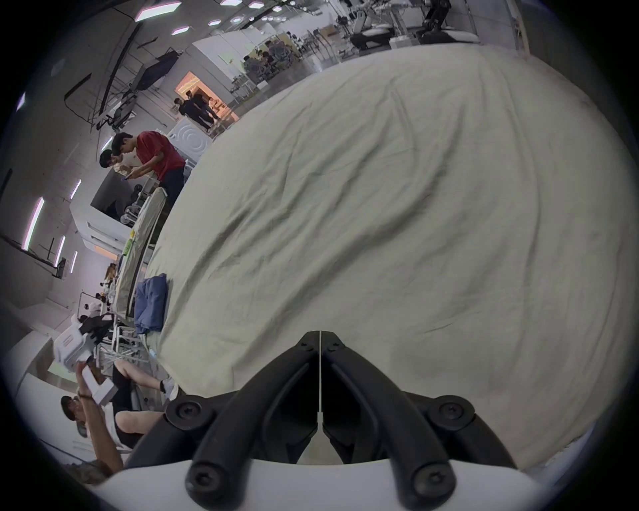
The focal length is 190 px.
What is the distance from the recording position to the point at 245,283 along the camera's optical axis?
0.832 feet

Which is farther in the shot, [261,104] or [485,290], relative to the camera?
[261,104]

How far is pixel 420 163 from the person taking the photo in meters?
0.190

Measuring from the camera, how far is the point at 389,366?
134mm

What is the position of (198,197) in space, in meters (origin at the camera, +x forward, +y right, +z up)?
(0.550, -0.420, 0.202)

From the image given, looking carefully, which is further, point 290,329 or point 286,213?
point 286,213

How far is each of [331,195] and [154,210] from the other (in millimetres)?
1804

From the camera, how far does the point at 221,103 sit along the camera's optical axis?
187.52 inches

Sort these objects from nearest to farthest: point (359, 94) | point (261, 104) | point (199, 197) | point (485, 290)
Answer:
1. point (485, 290)
2. point (359, 94)
3. point (199, 197)
4. point (261, 104)

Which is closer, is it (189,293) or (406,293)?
(406,293)

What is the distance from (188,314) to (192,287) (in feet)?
0.187

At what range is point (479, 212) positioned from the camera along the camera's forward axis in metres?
0.139

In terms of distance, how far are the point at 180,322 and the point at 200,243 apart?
18.6cm

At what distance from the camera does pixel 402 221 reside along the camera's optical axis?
7.00 inches

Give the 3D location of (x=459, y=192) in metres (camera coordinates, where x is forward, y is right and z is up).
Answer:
(0.156, 0.146, 0.067)

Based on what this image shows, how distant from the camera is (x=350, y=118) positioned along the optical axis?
0.964 ft

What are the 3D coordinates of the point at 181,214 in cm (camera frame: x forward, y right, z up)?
(60.2, -53.8, 16.2)

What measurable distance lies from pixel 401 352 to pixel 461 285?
0.076m

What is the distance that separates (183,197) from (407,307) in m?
0.969

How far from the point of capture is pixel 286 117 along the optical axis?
0.454 metres

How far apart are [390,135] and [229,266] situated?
324 mm

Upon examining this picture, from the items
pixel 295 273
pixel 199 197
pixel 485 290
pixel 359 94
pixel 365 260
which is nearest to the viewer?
pixel 485 290

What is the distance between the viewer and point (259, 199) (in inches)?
12.48
